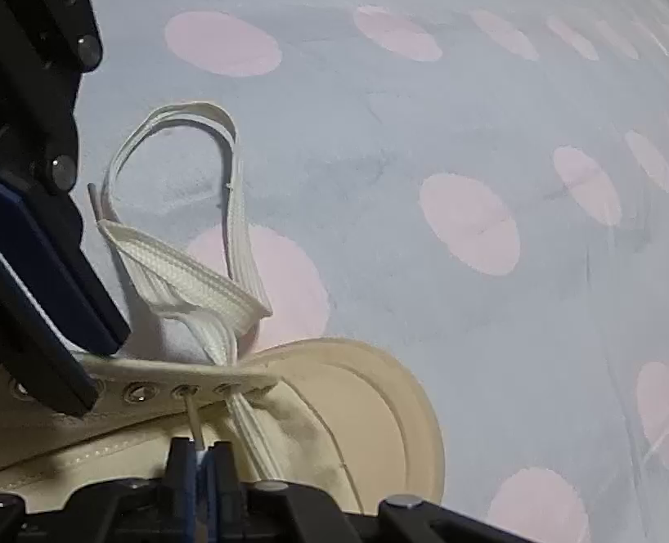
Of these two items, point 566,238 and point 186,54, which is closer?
point 186,54

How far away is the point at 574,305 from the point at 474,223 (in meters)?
0.076

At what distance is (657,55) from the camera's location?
69.0 cm

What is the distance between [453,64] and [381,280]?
23.0 cm

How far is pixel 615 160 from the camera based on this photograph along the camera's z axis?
0.464 metres

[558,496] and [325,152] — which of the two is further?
[325,152]

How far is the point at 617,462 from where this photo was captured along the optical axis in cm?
29.0

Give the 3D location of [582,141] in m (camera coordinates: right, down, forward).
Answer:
(0.203, -0.104, 0.458)

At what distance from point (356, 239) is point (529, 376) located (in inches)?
4.39

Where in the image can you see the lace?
(206, 280)

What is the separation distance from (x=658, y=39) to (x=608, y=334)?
615mm

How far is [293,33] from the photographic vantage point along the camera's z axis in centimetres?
38.9

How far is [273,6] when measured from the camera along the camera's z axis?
402 millimetres

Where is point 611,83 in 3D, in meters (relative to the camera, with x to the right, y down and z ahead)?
(0.286, -0.188, 0.554)

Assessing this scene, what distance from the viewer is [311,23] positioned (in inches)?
15.91

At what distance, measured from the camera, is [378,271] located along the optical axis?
29.7 centimetres

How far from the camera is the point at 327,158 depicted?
0.329 m

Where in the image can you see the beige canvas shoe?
[321, 404]

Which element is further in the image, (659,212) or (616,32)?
(616,32)
